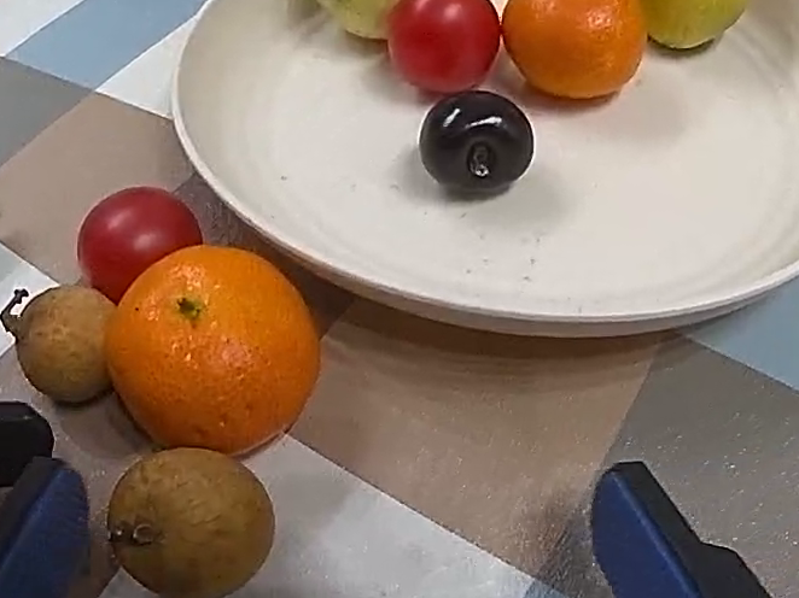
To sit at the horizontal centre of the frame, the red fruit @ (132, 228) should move right.
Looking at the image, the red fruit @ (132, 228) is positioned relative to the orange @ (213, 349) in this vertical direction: up.
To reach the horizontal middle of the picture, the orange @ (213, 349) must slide right.
